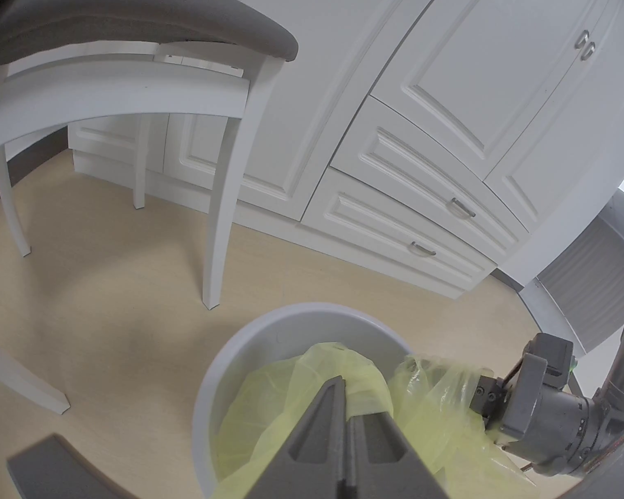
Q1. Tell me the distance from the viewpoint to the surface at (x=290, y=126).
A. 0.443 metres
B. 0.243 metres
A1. A.

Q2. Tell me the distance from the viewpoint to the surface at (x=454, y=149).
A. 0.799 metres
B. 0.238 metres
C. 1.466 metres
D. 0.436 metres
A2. D.

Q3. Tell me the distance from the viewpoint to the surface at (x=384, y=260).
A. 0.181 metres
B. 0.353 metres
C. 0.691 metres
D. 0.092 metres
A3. C.

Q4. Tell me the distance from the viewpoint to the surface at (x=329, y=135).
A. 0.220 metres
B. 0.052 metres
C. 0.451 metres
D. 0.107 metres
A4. C.

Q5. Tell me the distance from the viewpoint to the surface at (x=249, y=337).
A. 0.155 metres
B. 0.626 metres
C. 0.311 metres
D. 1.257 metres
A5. A.

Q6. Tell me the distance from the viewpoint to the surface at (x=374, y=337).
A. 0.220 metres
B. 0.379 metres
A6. A.

